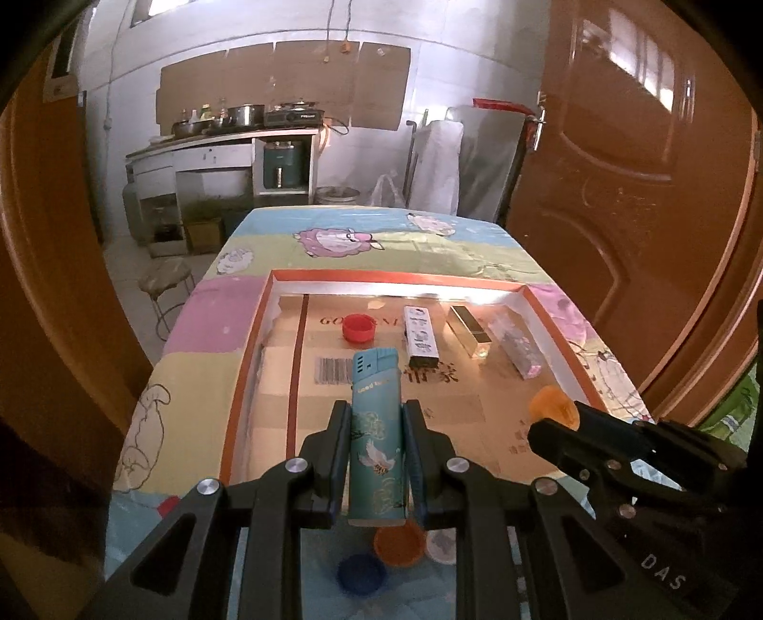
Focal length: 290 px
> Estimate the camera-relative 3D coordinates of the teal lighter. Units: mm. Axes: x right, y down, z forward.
0, 52, 105
